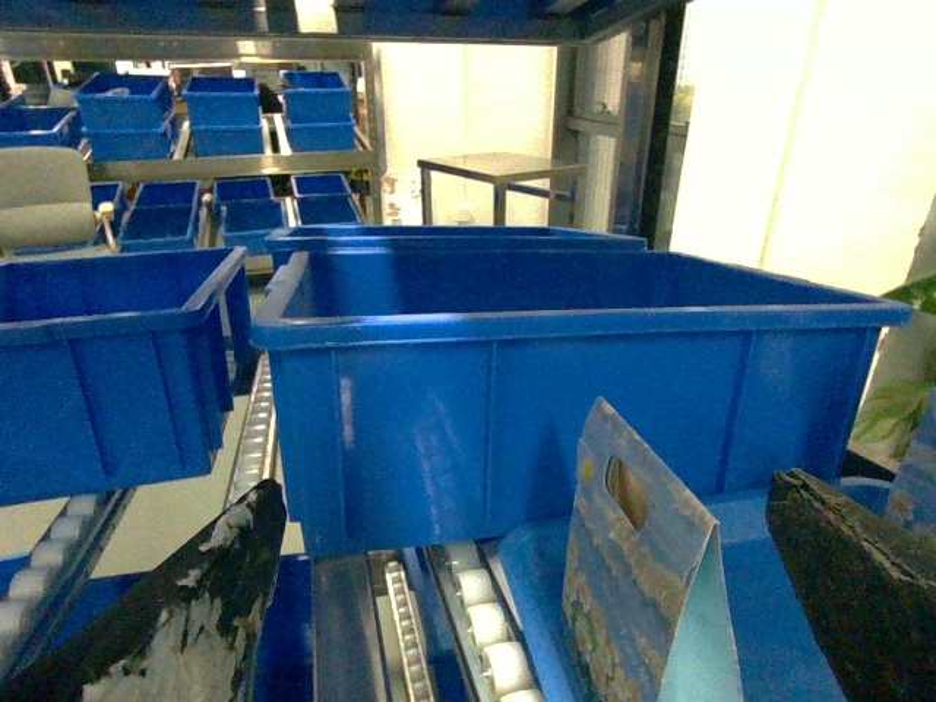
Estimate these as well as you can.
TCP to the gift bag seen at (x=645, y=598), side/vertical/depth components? 6.1 cm to the right, 14.4 cm down and 8.8 cm forward in the hand's frame.
